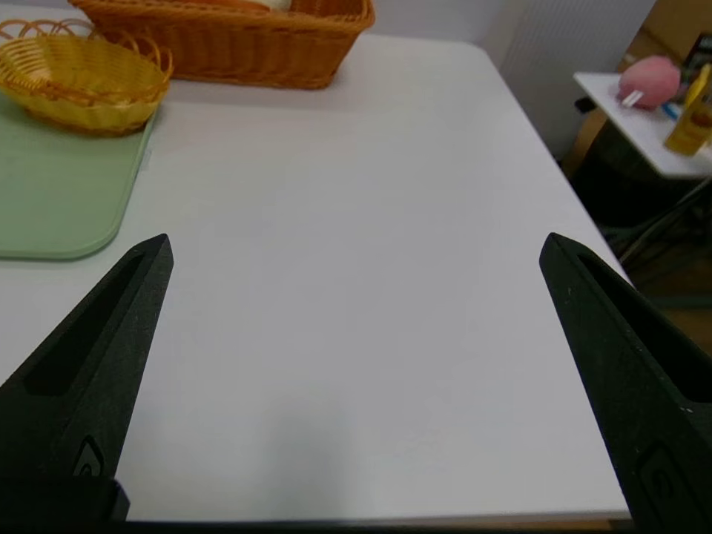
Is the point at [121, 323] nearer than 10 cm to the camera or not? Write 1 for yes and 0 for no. 1
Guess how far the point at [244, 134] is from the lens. 45.3 cm
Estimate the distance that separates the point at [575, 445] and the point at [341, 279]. 18.1 cm
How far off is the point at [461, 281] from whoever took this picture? 37.2 cm
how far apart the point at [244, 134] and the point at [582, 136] 173.1 cm
